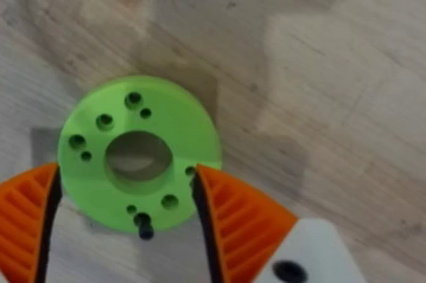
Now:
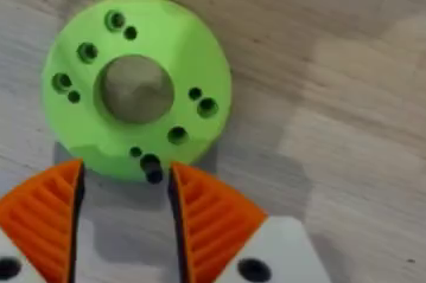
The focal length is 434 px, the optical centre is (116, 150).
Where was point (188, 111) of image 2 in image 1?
[181, 181]
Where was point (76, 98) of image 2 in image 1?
[88, 158]
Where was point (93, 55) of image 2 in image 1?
[109, 125]
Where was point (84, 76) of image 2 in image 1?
[99, 141]
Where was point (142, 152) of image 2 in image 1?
[137, 209]
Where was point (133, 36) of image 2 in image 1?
[147, 115]
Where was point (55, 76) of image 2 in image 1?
[72, 136]
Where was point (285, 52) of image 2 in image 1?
[266, 143]
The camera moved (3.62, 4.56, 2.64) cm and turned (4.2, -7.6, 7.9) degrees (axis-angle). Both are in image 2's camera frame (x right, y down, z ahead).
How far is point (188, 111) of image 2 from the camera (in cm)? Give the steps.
In image 1: (181, 181)
Lens distortion: small
Corrected for the turn = (181, 181) rotated by (-4.2, 7.6, -7.9) degrees = (248, 201)
Shift in y = 201 - 111 = 90 px
Pixels from centre = 201 - 150 = 51 px
Depth = (focal length * move down - pixels from centre * move ahead) / shift = (434 * 4.56 - 51 * 2.64) / 90 = (1979.04 - 134.64) / 90 = 1844.4 / 90 = 20.5 cm
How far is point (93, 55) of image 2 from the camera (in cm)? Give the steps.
In image 1: (109, 125)
Lens distortion: small
Corrected for the turn = (109, 125) rotated by (-4.2, 7.6, -7.9) degrees = (165, 154)
Shift in y = 154 - 55 = 99 px
Pixels from centre = 154 - 150 = 4 px
Depth = (focal length * move down - pixels from centre * move ahead) / shift = (434 * 4.56 - 4 * 2.64) / 99 = (1979.04 - 10.56) / 99 = 1968.48 / 99 = 19.9 cm
